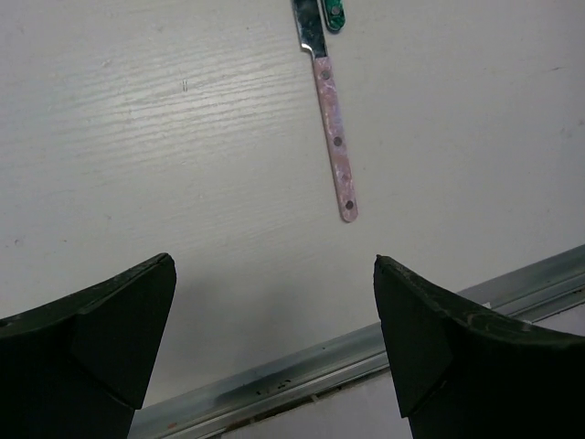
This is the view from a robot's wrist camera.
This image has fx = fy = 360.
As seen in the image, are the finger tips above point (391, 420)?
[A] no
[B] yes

B

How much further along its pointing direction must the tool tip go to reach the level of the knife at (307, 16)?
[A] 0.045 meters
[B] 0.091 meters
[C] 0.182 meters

C

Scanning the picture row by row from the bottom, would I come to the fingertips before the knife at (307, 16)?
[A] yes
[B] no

A

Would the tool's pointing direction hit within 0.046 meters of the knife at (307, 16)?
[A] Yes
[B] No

A

